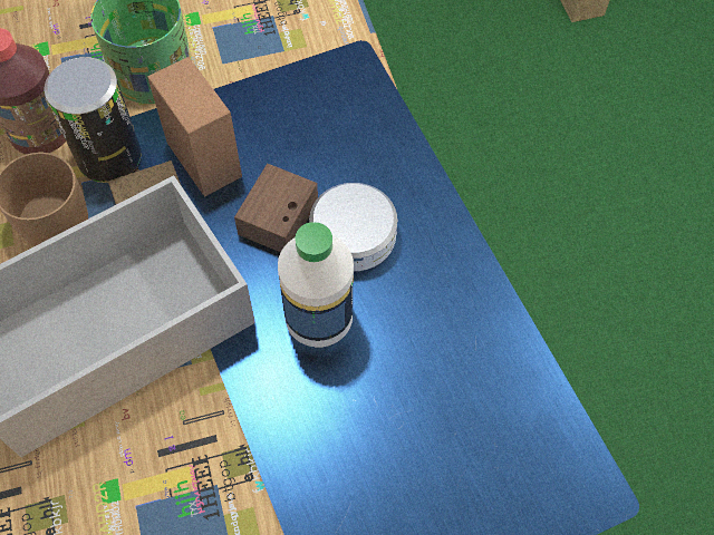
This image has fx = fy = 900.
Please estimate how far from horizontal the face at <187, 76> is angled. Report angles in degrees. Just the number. 0
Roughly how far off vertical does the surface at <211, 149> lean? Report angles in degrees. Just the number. 0
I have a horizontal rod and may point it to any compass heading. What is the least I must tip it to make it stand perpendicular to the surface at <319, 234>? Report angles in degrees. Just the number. 90
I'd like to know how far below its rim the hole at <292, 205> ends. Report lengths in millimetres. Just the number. 8
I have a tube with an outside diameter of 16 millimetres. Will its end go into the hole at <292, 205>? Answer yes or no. no
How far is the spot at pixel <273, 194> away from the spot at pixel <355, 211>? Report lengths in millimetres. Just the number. 82
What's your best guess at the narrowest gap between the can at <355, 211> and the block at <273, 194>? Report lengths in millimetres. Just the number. 7
